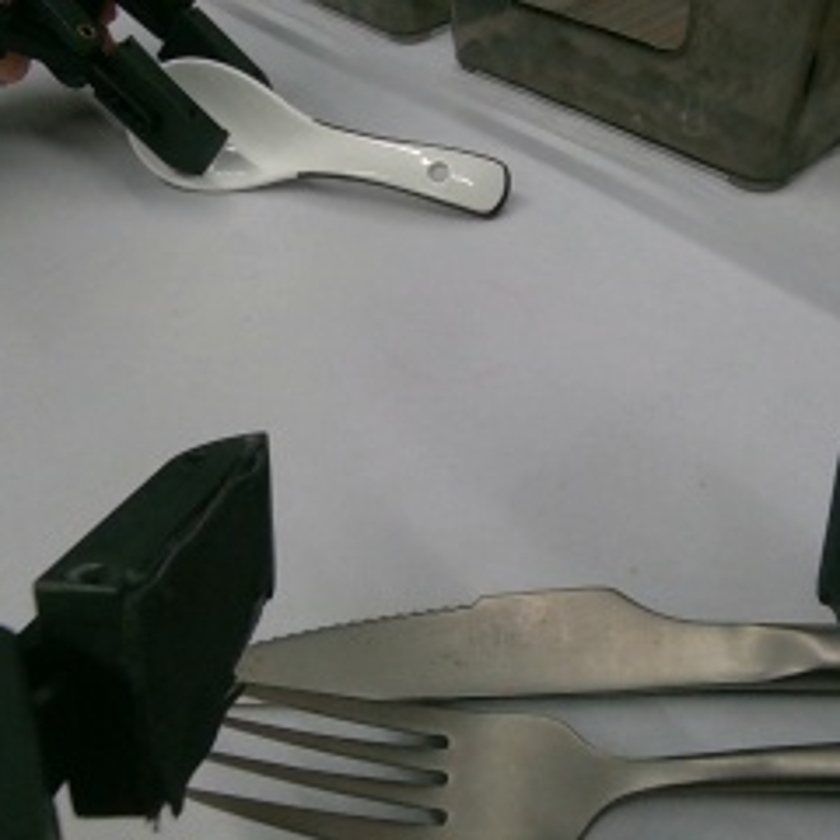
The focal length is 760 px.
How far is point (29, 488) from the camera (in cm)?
17.8
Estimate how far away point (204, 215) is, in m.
0.250
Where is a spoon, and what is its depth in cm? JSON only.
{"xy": [285, 148], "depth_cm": 25.4}
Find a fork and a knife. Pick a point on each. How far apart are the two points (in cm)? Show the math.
Fork: at (516, 782), depth ≈ 12.2 cm
Knife: at (551, 642), depth ≈ 13.8 cm
Difference in the image plane ≈ 1.9 cm
Depth difference = 13.8 − 12.2 = 1.6 cm
Distance = √(difference in the image plane² + depth difference²) = √(1.9² + 1.6²) = 2.5 cm
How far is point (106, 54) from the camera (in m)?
0.228
